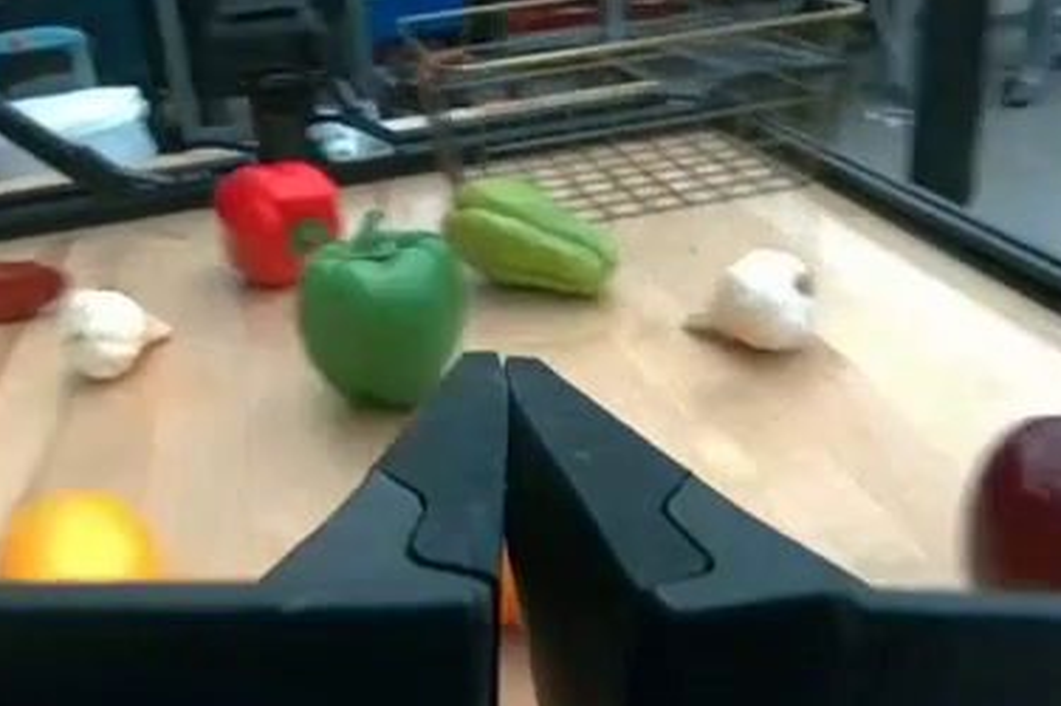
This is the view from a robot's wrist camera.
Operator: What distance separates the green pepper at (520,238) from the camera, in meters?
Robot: 0.508
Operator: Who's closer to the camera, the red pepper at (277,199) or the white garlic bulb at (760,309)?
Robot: white garlic bulb
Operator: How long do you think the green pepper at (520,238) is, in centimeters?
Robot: 9.6
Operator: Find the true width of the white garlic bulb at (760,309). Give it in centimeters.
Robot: 4.4
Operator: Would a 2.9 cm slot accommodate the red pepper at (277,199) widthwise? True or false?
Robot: False
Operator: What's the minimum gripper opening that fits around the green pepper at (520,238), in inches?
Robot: 2.1
